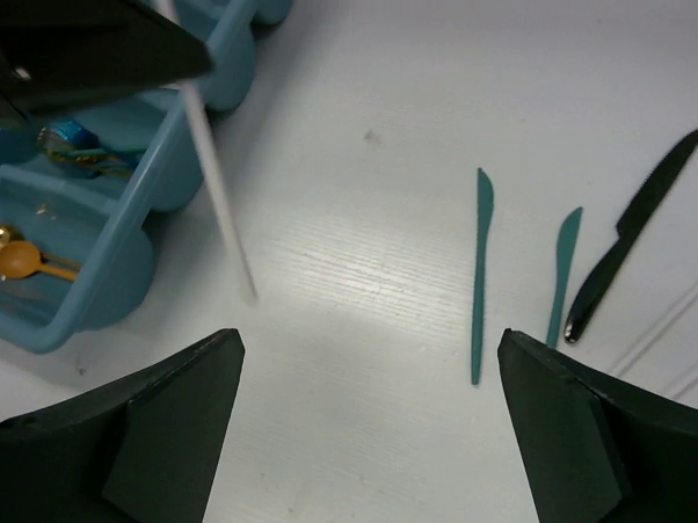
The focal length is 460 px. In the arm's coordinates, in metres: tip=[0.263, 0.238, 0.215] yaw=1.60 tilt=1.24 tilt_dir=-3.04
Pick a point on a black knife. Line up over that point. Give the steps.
Black knife: pixel (663, 176)
Spot straight below the gripper: (435, 405)
Error right in the image ≈ 0.191 m
Error up in the image ≈ 0.170 m
Image right, in the arm's axes = (cos(yaw), sin(yaw)) = (cos(1.60), sin(1.60)) = (-0.029, 1.000)
Image up, in the arm's axes = (-sin(yaw), cos(yaw)) = (-1.000, -0.029)
Move = error right × image right + error up × image up = 0.191 × (-0.029, 1.000) + 0.170 × (-1.000, -0.029) = (-0.176, 0.186) m
Target = tip + move = (0.263, 0.238) + (-0.176, 0.186) = (0.087, 0.424) m
Distance to move = √((-0.176)² + 0.186²) = 0.256 m
Lined up to begin with (within 0.02 m)? 0.256 ≥ 0.02, so no
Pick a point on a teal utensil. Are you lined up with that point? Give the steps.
Teal utensil: pixel (485, 194)
Spot straight below the gripper: (435, 405)
Error right in the image ≈ 0.052 m
Error up in the image ≈ 0.175 m
Image right, in the arm's axes = (cos(yaw), sin(yaw)) = (cos(1.60), sin(1.60)) = (-0.029, 1.000)
Image up, in the arm's axes = (-sin(yaw), cos(yaw)) = (-1.000, -0.029)
Move = error right × image right + error up × image up = 0.052 × (-0.029, 1.000) + 0.175 × (-1.000, -0.029) = (-0.177, 0.047) m
Target = tip + move = (0.263, 0.238) + (-0.177, 0.047) = (0.086, 0.285) m
Distance to move = √((-0.177)² + 0.047²) = 0.183 m
Lined up (within 0.02 m)? 0.183 ≥ 0.02, so no
